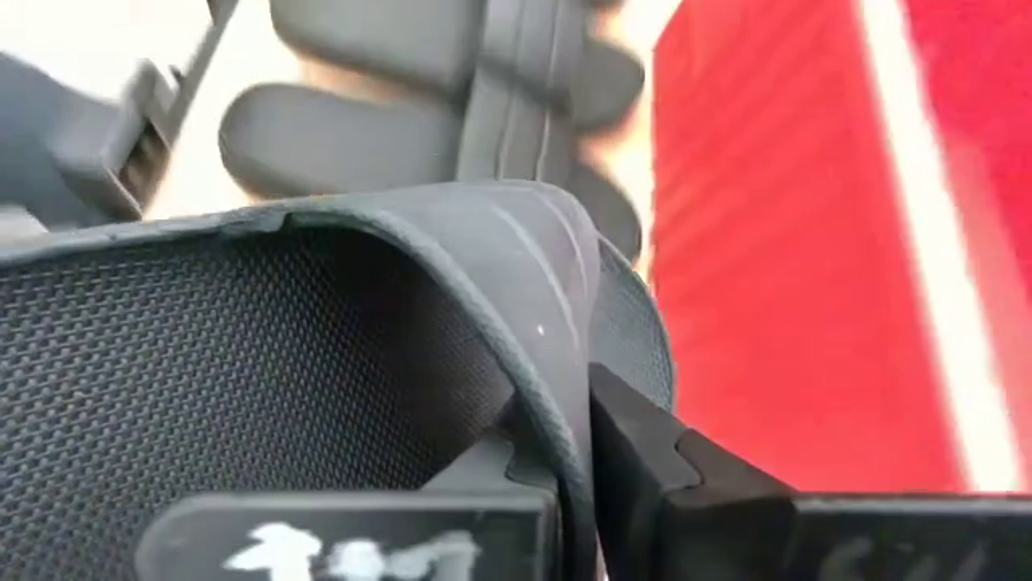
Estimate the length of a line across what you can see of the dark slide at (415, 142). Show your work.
Real span: about 22.8 cm
Edges: (228, 110), (597, 173)
Apparent span = sqrt((597 - 228)^2 + (173 - 110)^2) = 374 px
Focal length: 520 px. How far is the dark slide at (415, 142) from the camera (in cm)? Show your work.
Distance from the camera = focal length * real span / apparent span = 520 * 22.8 / 374 = 31.7 cm
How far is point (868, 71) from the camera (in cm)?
20.5
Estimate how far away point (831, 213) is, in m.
0.210
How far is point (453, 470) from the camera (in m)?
0.062
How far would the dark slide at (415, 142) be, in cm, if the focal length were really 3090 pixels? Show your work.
Distance from the camera = focal length * real span / apparent span = 3090 * 22.8 / 374 = 188.4 cm
